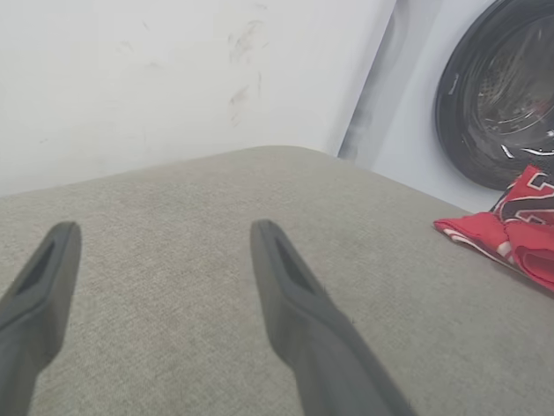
| dist the spot at (155, 256) to the spot at (24, 210) (centimetres) | 11.0 |
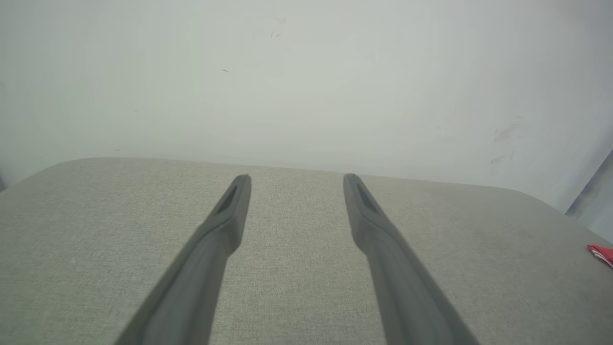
| dist the spot at (513, 153) to the spot at (503, 77) (centimetres) | 27.1 |
